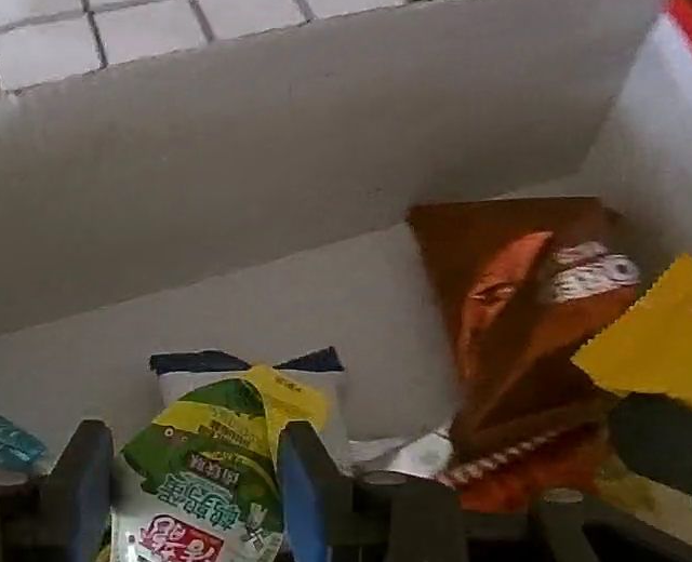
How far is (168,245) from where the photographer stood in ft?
0.823

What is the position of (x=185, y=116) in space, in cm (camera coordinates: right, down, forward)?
(-4.1, -4.3, 20.4)

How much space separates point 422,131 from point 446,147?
0.057ft

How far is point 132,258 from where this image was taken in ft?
0.813

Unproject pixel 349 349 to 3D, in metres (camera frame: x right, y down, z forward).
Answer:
(0.002, 0.023, 0.277)

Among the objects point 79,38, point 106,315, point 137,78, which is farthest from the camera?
point 79,38

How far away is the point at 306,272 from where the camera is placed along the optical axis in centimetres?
28.6

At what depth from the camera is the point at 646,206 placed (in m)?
0.281

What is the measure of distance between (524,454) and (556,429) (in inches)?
0.49

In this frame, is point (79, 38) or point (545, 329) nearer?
point (545, 329)

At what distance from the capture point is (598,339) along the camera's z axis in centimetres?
17.7

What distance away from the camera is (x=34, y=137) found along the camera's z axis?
18.6cm

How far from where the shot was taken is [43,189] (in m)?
0.203

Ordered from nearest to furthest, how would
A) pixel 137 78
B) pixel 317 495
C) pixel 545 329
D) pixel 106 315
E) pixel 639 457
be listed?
pixel 317 495
pixel 639 457
pixel 137 78
pixel 545 329
pixel 106 315

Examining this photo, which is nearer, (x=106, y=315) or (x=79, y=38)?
(x=106, y=315)

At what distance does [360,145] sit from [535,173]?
9.1cm

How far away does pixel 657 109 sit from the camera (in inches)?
10.16

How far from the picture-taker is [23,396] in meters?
0.248

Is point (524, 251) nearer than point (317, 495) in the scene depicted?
No

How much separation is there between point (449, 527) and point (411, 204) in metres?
0.206

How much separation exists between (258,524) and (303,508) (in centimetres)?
2.9

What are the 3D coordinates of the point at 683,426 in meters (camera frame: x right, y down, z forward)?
(0.069, 0.029, 0.152)

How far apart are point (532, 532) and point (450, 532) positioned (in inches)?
0.52
